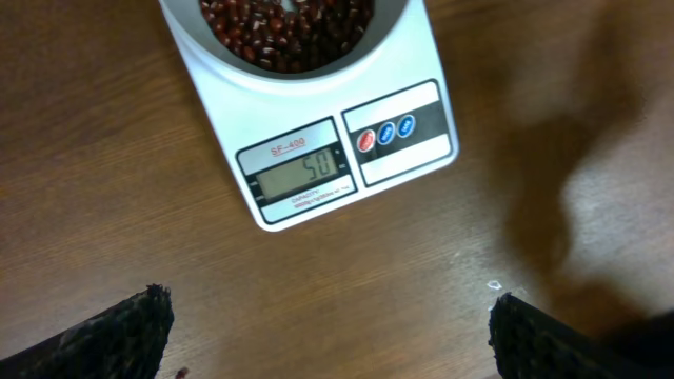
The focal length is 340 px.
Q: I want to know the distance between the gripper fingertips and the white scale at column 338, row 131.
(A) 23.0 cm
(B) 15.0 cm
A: (B)
